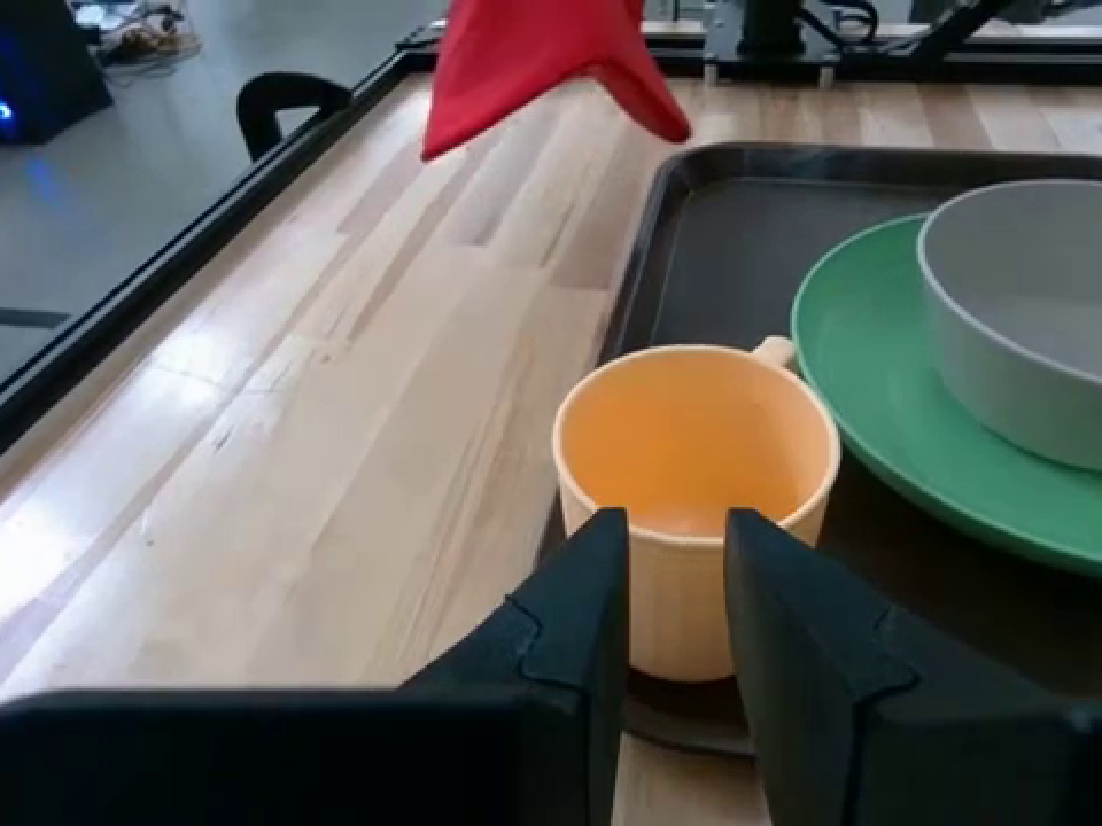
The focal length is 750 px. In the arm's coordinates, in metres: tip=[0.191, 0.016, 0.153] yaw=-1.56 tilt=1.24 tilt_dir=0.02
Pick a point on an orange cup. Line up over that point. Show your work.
Orange cup: pixel (692, 432)
Where the gripper would land: below the image
Gap right in the image ≈ 0.013 m
Gap up in the image ≈ 0.135 m
Image right, in the arm's axes = (cos(yaw), sin(yaw)) = (cos(-1.56), sin(-1.56)) = (0.011, -1.000)
Image up, in the arm's axes = (-sin(yaw), cos(yaw)) = (1.000, 0.011)
Move = gap right · image right + gap up · image up = 0.013 · (0.011, -1.000) + 0.135 · (1.000, 0.011) = (0.135, -0.012) m
New position = tip + move = (0.191, 0.016) + (0.135, -0.012) = (0.326, 0.004) m
Distance to move = √(0.135² + (-0.012)²) = 0.136 m
Already lined up (within 0.02 m)? 0.136 ≥ 0.02, so no
